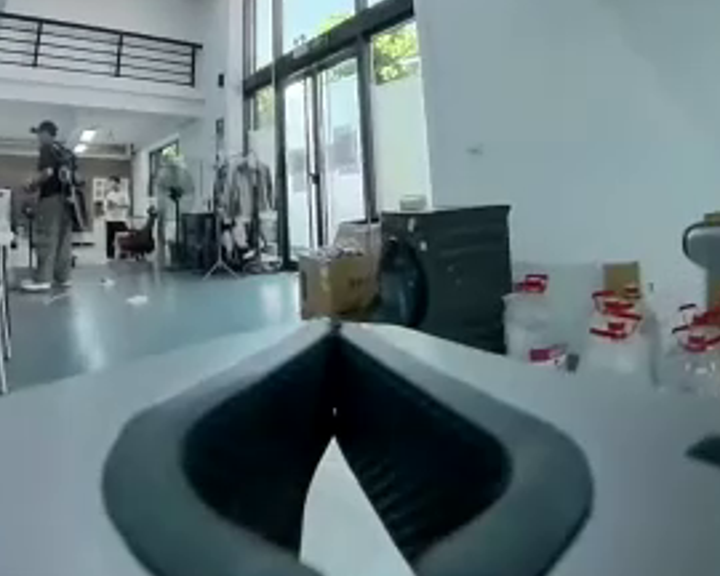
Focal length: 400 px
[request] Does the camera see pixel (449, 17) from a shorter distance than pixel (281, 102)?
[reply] Yes.
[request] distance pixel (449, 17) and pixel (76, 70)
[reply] 5.03 metres.
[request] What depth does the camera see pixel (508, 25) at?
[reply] 2.09 metres.
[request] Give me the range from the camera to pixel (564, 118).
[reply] 2.04 metres.
